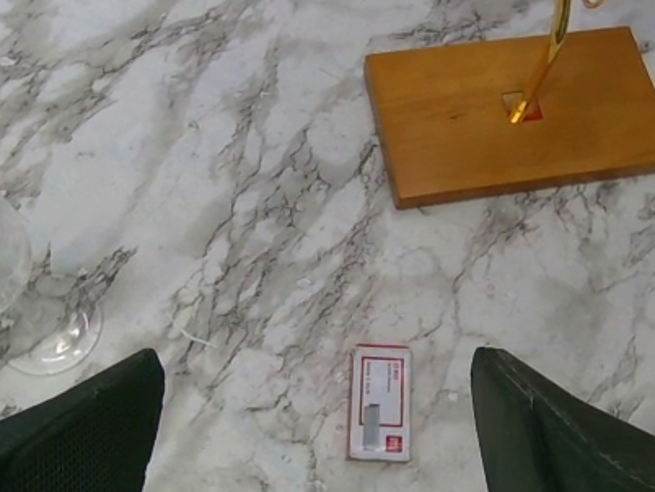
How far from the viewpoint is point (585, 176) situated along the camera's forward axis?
45.6cm

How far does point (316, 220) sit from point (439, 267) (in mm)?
90

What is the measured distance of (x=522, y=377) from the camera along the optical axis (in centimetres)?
11.8

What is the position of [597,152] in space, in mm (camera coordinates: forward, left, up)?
(456, -194, 67)

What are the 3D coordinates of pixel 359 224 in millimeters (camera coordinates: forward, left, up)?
(447, -22, 15)

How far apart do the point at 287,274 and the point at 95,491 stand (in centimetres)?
32.6

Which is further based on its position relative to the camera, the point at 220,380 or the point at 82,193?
the point at 82,193

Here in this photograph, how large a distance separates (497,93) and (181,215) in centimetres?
24.4

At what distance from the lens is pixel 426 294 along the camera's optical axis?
0.429m

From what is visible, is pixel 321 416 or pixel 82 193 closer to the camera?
pixel 321 416

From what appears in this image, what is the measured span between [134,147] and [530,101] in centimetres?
28.5

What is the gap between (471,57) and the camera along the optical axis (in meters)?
0.481

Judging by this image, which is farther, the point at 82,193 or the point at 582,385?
the point at 82,193

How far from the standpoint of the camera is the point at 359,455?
0.373 metres

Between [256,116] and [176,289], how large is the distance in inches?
5.60

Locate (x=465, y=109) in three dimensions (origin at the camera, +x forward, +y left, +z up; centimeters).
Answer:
(46.3, -9.9, 9.8)

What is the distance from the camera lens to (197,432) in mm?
389

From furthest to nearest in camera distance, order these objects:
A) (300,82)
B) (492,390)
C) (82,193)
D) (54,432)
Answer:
(300,82) > (82,193) > (492,390) > (54,432)

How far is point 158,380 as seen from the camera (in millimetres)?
146

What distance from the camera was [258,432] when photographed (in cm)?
39.1

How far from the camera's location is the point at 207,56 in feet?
1.630

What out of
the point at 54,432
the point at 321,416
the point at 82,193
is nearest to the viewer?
the point at 54,432

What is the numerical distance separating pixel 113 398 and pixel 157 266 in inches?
12.73
